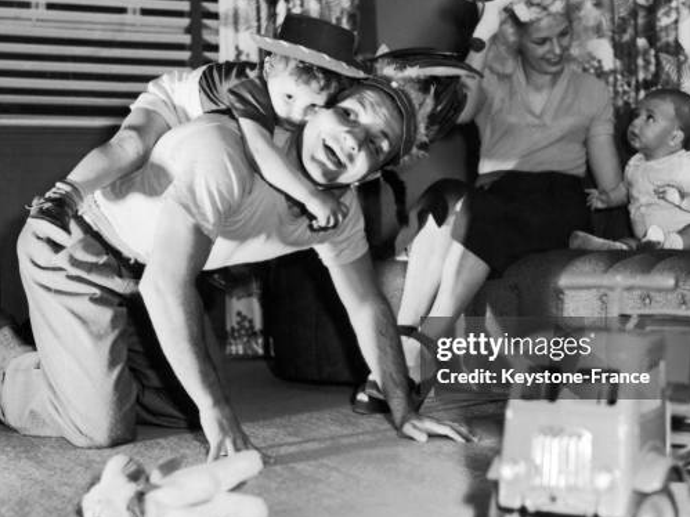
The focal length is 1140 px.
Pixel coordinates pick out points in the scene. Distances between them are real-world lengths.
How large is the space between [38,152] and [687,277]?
217 centimetres

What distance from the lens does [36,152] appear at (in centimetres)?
369

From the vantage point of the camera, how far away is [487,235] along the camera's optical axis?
285 centimetres

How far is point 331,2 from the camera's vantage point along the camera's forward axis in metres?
3.79

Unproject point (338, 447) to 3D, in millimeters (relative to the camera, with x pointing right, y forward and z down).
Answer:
(-14, 2341, 388)

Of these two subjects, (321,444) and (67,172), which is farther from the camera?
(67,172)

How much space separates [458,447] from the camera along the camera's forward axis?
2292mm

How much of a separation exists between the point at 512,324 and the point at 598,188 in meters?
0.56

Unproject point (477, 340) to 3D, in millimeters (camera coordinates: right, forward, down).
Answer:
(344, 2948, 213)

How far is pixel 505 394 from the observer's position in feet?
9.67

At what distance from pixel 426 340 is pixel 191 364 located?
2.80ft

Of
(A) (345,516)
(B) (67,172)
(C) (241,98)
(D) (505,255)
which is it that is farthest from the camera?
(B) (67,172)

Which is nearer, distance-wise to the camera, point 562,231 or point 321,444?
point 321,444

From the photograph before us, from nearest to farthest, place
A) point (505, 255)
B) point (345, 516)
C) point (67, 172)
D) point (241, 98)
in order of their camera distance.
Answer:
1. point (345, 516)
2. point (241, 98)
3. point (505, 255)
4. point (67, 172)

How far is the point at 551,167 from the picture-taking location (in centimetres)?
310

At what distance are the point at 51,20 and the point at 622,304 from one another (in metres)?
2.13

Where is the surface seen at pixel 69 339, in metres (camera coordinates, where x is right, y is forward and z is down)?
(-0.57, 2.36, 0.17)

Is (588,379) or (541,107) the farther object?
(541,107)

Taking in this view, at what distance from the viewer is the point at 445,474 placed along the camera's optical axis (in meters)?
2.05

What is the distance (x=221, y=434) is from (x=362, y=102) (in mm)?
656

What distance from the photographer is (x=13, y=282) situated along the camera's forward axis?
3671 millimetres

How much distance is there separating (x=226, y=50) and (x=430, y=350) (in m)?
1.47

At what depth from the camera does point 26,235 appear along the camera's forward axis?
2433mm
